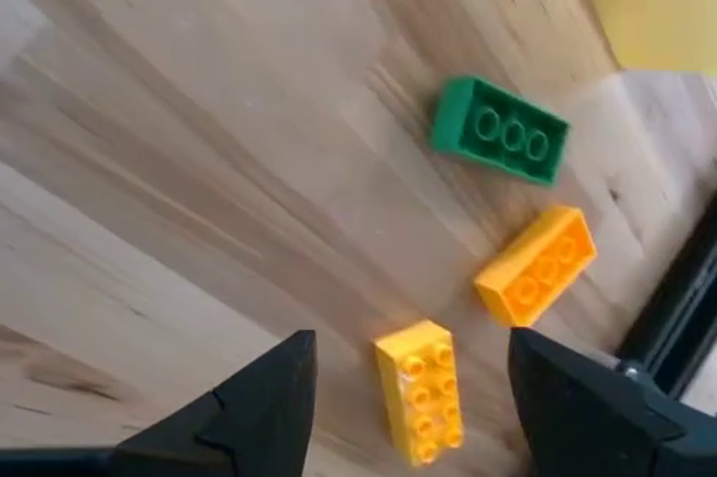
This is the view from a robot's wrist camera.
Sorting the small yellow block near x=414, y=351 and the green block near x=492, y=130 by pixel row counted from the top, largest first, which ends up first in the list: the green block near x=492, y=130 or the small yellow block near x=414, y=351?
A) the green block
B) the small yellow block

B)

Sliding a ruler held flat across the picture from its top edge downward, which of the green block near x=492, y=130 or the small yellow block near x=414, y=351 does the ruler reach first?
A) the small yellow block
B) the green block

B)

